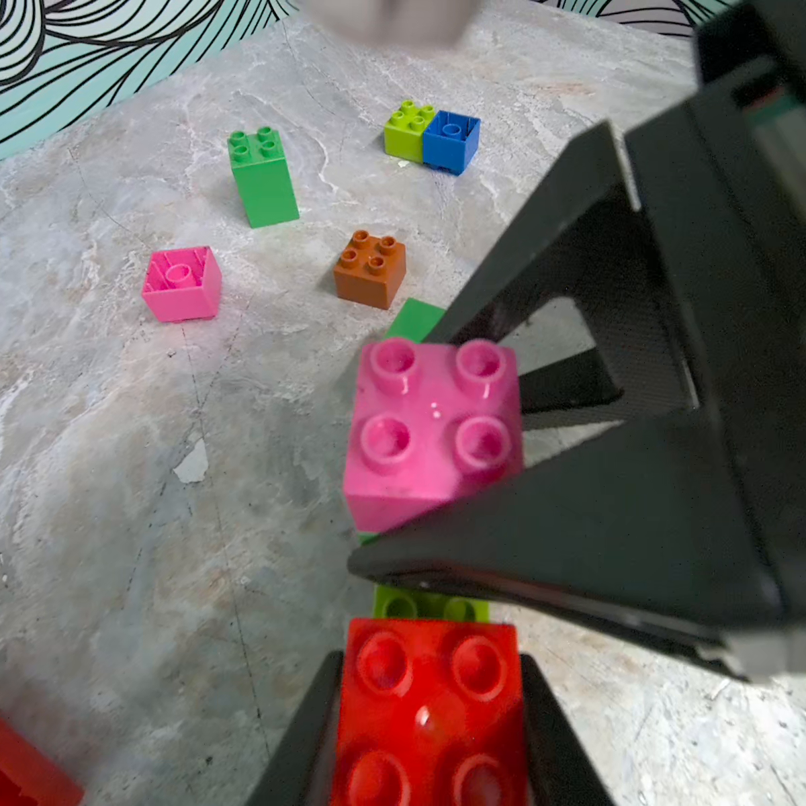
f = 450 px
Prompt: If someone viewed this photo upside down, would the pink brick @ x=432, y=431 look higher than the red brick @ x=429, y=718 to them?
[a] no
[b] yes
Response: a

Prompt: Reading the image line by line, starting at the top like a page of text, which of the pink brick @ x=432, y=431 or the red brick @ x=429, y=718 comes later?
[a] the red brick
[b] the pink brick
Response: a

